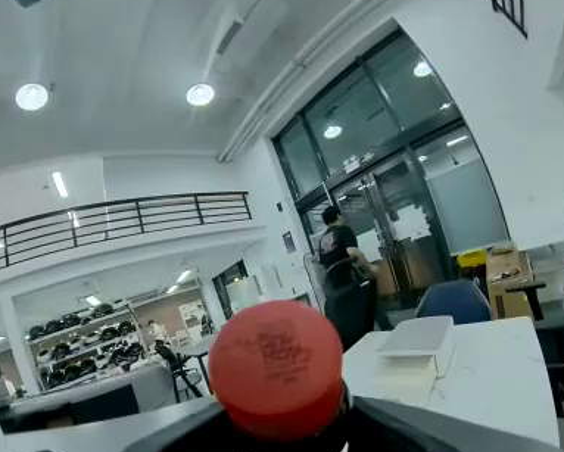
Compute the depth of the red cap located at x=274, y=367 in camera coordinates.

0.06m

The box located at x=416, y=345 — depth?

0.50m

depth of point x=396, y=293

3.43m

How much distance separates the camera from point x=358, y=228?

3.98m

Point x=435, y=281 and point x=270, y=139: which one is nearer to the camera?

point x=435, y=281

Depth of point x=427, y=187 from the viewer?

3.09m

